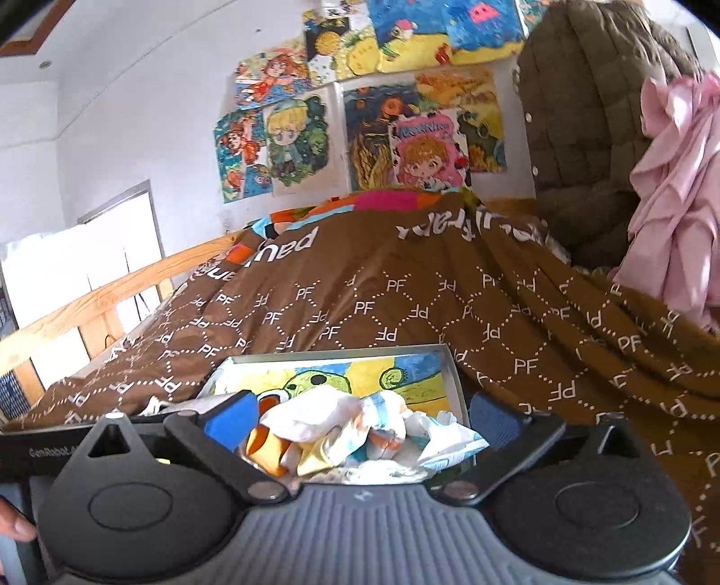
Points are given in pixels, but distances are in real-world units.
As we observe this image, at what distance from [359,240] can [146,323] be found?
1.741ft

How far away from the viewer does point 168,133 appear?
46.50 inches

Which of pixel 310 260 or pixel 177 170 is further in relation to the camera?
pixel 177 170

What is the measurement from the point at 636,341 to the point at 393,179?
2.997ft

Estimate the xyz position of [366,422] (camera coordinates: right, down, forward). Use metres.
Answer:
(0.001, 0.094, 0.275)

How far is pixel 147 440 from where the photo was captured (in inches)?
2.83

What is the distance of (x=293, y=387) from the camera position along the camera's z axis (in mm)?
472

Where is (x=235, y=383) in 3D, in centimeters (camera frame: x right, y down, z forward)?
(-20.1, 11.1, 48.6)

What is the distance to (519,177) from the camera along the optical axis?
921mm

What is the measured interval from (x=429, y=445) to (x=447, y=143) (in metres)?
0.954

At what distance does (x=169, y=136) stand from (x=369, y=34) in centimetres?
98.6

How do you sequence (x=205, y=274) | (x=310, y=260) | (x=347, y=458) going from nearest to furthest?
(x=347, y=458) < (x=310, y=260) < (x=205, y=274)

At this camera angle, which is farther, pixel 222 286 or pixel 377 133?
pixel 377 133

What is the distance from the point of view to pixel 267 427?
1.015 feet

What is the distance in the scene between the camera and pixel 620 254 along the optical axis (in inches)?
18.57

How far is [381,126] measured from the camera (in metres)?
0.974

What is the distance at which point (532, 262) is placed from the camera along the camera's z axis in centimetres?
47.2

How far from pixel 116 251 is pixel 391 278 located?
1.863m

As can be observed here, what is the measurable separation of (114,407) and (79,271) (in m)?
1.995

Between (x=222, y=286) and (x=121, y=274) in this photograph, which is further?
(x=121, y=274)

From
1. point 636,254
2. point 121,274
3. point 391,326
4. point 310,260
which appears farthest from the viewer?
point 121,274

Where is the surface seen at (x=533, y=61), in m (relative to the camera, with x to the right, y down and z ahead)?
(0.393, -0.584, 0.535)

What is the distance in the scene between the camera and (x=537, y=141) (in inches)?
25.02
